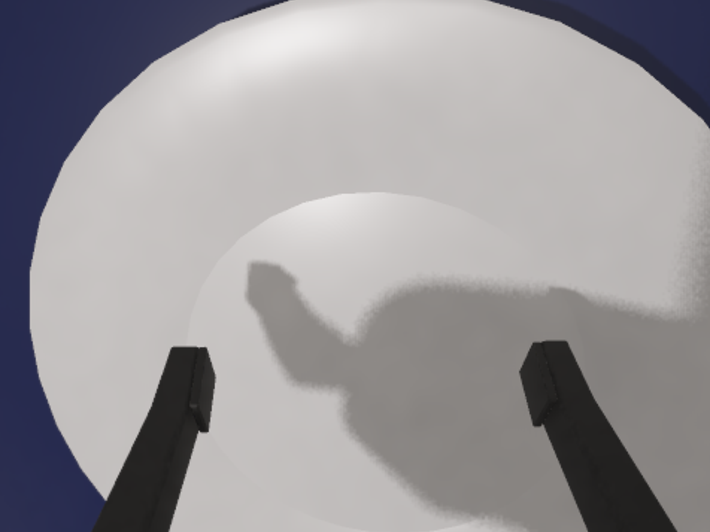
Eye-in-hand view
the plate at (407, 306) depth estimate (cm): 17.0
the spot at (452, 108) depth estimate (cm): 14.2
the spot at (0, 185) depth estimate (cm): 17.8
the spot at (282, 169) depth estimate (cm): 15.6
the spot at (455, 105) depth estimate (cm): 14.1
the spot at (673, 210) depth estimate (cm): 14.2
